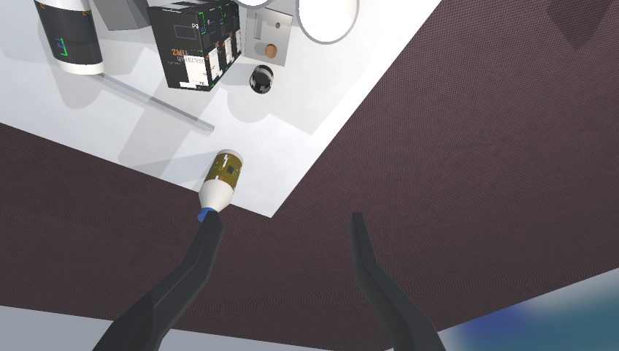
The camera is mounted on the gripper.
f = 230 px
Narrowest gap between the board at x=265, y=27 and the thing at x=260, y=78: 8 millimeters
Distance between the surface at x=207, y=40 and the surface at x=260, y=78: 183 millimeters
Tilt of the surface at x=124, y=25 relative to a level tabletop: 1 deg
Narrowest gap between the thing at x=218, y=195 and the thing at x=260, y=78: 163 millimeters
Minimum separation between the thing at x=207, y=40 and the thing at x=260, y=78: 31 millimeters
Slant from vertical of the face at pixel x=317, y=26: 90 deg
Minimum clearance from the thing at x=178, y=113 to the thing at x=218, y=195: 50 millimeters
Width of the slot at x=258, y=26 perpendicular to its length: 11 millimeters
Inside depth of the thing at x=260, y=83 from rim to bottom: 39 millimeters
